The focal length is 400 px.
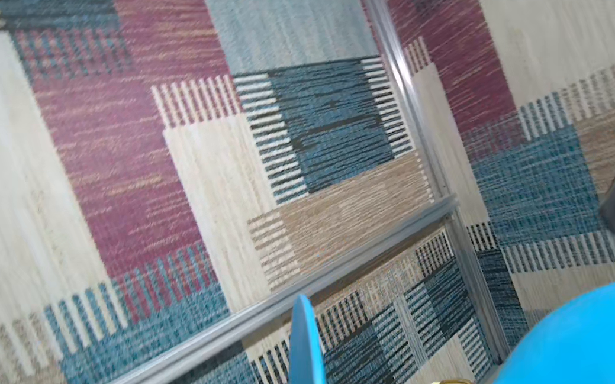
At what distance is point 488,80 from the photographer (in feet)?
2.58

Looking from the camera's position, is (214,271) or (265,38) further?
(265,38)

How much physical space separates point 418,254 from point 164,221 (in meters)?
0.54

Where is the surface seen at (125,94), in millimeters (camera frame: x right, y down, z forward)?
(-248, -122, 578)

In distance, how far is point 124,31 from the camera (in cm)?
59.6

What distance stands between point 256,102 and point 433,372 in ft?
2.03

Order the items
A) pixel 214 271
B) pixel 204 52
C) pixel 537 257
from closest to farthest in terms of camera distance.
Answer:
1. pixel 214 271
2. pixel 204 52
3. pixel 537 257

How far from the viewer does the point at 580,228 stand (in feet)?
2.37

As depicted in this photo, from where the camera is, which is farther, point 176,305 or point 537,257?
point 537,257

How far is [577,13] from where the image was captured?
0.64 metres

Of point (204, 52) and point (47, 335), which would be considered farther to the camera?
point (204, 52)

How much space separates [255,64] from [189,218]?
0.28 m

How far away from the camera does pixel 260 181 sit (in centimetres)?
67.2

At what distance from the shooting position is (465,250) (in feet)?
2.99

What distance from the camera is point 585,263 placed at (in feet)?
2.39

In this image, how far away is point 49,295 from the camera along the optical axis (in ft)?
1.58

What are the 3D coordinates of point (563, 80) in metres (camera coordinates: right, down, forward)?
(0.445, -0.179, 0.682)

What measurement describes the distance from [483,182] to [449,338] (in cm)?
33.1

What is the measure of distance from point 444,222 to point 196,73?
60.9 cm

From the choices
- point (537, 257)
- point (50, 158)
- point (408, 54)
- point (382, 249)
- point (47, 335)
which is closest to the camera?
point (47, 335)

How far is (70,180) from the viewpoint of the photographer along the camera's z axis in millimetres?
518

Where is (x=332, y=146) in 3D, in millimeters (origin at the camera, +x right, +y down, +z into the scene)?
(50, -80, 779)

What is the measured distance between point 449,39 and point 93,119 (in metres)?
0.66
